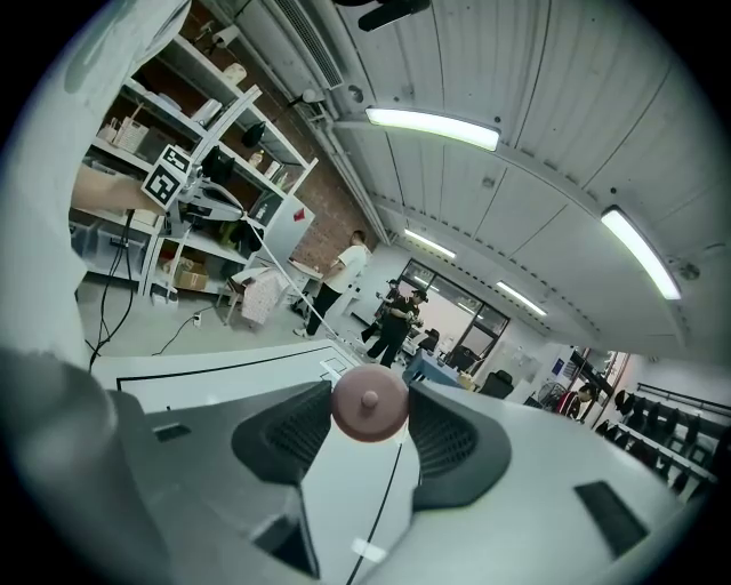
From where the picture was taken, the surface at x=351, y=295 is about 4.65 meters away.
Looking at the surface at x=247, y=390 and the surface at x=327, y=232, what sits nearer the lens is the surface at x=247, y=390.
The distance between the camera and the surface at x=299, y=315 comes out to 2.91 meters.
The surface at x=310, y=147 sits 2.01 meters from the camera.
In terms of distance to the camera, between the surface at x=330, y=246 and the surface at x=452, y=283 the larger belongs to the surface at x=452, y=283.
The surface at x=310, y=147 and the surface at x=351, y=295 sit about 3.44 meters from each other.
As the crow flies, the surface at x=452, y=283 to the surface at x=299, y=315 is 4.06 meters.
